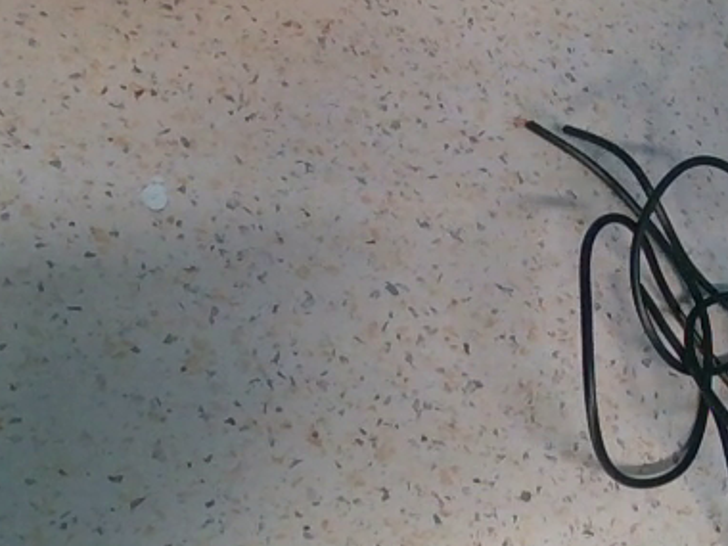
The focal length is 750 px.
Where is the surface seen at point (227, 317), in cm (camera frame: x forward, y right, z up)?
(20.5, -3.7, -1.2)

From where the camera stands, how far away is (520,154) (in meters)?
0.265

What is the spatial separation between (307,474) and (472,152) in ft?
0.406

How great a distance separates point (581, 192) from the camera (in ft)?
0.884

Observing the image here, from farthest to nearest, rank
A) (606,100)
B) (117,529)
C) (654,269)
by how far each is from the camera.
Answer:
1. (606,100)
2. (654,269)
3. (117,529)

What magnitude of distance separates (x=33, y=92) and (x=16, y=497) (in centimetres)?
10.6

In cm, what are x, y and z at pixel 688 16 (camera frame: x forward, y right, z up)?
(33.1, 14.5, 11.4)

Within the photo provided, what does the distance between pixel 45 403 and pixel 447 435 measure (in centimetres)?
10.8

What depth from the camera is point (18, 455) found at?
0.175 meters

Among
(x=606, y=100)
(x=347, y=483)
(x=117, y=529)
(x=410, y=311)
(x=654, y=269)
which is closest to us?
(x=117, y=529)

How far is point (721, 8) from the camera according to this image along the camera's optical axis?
343 millimetres

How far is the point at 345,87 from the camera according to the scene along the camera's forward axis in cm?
24.7

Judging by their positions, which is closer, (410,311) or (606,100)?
(410,311)

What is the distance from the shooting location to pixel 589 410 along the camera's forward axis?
23.2cm

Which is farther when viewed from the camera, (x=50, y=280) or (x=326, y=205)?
(x=326, y=205)

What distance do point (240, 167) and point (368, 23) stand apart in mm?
76

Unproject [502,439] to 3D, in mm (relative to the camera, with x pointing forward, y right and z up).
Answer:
(222, 42, -51)

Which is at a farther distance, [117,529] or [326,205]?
[326,205]

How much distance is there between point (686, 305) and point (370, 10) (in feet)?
0.509

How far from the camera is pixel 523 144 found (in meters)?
0.267

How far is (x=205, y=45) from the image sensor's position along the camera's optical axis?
9.18 inches

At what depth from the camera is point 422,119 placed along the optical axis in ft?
0.833

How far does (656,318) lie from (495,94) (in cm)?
9.9
